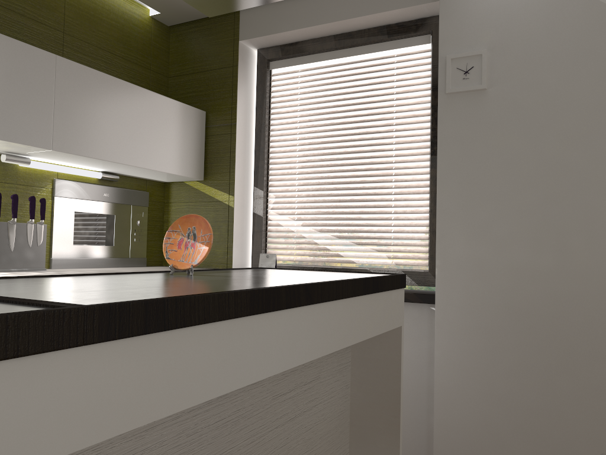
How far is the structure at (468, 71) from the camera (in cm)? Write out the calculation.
Endpoints: (466, 52), (466, 90)
Real size ~ 17.9 cm
Apparent size = 90 - 52 = 38 px
Focal length ~ 520 px
Distance from the camera = focal length * real size / apparent size = 520 * 17.9 / 38 = 244.9 cm
